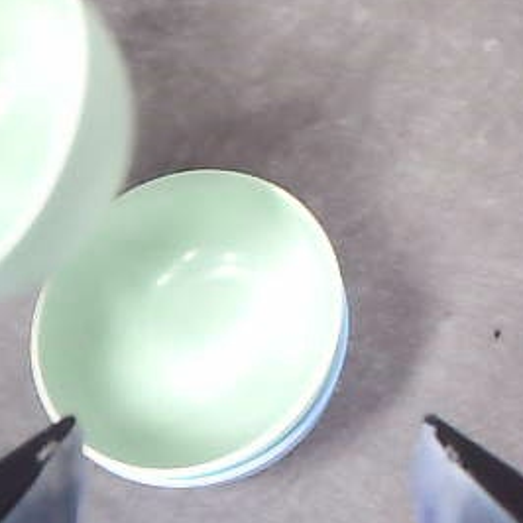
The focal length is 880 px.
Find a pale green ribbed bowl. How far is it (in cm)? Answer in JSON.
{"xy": [185, 335], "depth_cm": 42.8}
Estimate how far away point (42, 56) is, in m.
0.392
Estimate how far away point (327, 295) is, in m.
0.377
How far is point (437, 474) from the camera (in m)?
0.119
